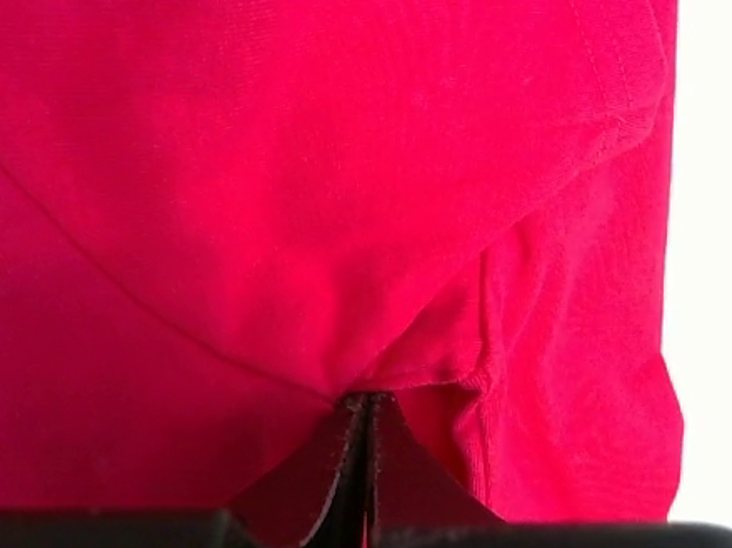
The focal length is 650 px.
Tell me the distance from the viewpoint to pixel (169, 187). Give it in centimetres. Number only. 12.5
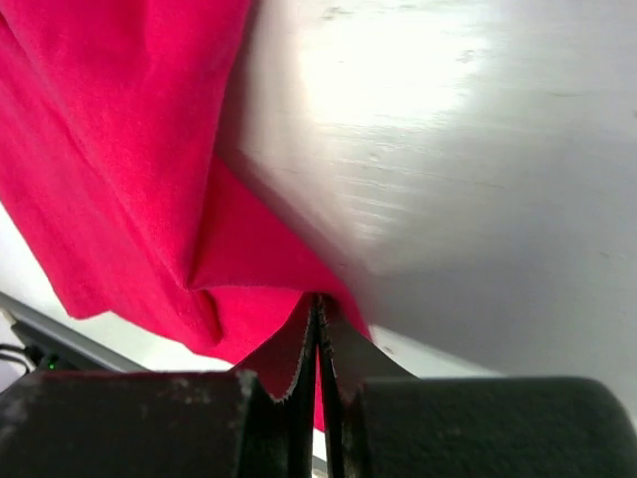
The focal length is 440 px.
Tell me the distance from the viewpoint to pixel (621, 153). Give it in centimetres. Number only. 7.5
